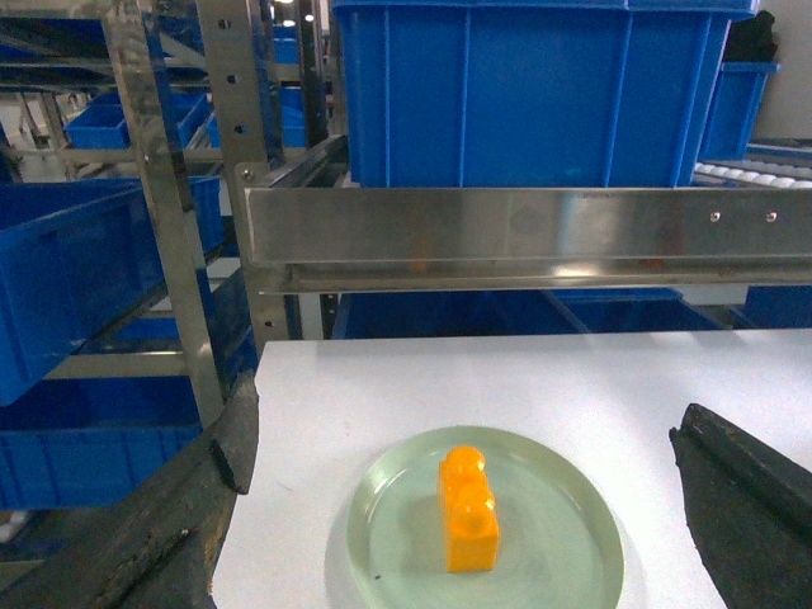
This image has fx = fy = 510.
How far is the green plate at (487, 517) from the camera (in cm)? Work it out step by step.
Actual size ≈ 18.3 cm
Edges: (349, 517), (612, 517)
Size in the image = 612 - 349 = 263 px
Distance = focal length × actual size / size in the image = 510 × 18.3 / 263 = 35.5 cm
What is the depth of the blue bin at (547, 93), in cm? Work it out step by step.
Actual size ≈ 32.3 cm
Edges: (347, 93), (711, 93)
Size in the image = 711 - 347 = 364 px
Distance = focal length × actual size / size in the image = 510 × 32.3 / 364 = 45.3 cm
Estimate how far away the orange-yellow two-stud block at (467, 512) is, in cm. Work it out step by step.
Actual size ≈ 7.9 cm
Edges: (460, 447), (475, 570)
Size in the image = √((475 - 460)² + (570 - 447)²) = 124 px
Distance = focal length × actual size / size in the image = 510 × 7.9 / 124 = 32.5 cm
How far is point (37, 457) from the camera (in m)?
0.891
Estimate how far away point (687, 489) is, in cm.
9.9
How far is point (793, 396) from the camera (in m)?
0.495
